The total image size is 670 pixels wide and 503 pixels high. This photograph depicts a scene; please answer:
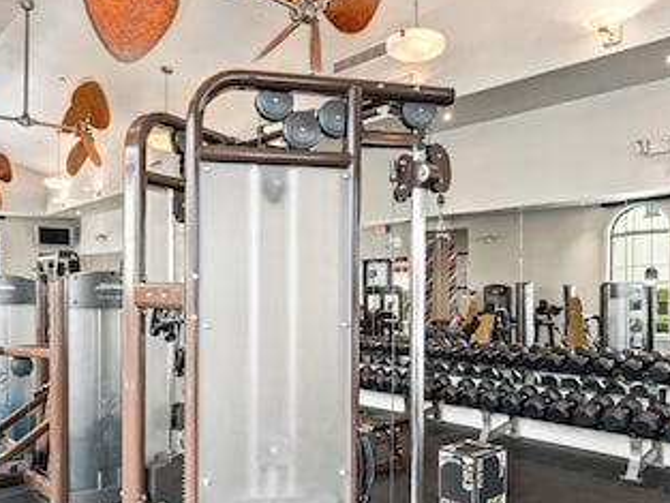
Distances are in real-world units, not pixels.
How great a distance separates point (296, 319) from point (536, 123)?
196 inches

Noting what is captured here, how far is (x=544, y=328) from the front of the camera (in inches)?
255

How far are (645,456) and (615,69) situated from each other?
313 cm

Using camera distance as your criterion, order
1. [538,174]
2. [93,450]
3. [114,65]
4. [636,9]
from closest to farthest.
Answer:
[93,450] → [636,9] → [538,174] → [114,65]

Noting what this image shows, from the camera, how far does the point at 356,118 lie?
247 cm

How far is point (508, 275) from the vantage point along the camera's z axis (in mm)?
6815

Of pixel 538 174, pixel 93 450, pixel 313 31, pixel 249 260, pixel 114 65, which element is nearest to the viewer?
pixel 249 260

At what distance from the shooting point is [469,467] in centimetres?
404

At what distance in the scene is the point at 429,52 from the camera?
508cm

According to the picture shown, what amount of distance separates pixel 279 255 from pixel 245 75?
658 millimetres

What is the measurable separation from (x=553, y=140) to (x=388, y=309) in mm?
2570

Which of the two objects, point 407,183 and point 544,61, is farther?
point 544,61

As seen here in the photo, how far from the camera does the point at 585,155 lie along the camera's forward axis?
20.2ft

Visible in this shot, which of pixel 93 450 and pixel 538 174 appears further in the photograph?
pixel 538 174

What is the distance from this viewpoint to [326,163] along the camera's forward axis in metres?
2.40

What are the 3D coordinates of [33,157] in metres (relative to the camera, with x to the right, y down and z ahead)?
(-7.22, -2.22, 15.37)

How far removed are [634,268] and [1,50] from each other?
872 centimetres

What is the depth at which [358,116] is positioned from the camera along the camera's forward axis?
8.12ft

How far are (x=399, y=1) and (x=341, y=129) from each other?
4.48m

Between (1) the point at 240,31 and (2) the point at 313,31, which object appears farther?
(1) the point at 240,31

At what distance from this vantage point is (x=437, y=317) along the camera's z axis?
290 inches

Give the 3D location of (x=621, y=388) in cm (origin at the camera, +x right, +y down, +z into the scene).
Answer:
(249, 120, 558)

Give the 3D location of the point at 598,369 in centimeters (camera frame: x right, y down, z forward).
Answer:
(235, 106, 574)
